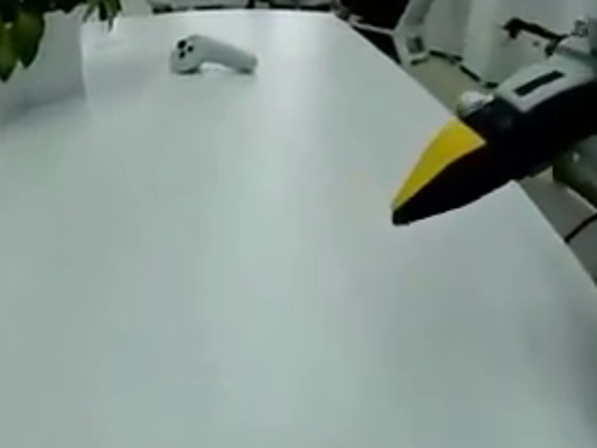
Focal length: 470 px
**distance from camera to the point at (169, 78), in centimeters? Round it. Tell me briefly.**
Maybe 63 cm.

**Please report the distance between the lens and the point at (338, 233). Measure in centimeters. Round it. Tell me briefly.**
29 cm from the camera.

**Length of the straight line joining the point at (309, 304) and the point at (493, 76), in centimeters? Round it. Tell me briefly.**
Roughly 473 cm in a straight line.

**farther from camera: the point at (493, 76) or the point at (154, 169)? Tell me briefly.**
Looks like the point at (493, 76).

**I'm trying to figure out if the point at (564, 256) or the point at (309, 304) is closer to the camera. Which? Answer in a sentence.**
The point at (309, 304) is closer.

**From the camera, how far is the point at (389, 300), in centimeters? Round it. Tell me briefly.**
24 cm.

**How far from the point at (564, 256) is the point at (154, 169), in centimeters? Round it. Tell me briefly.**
roughly 31 cm

